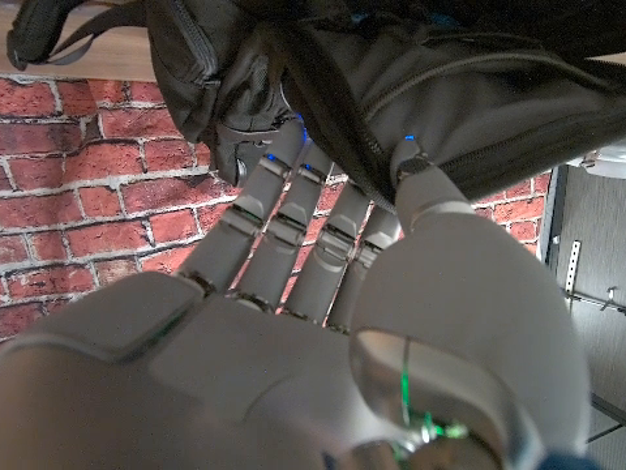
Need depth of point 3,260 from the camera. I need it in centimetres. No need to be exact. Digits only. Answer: 66
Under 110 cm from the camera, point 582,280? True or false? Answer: False
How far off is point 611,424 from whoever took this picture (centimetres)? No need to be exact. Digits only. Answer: 155
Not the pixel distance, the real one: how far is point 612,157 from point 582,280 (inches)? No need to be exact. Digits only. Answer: 77
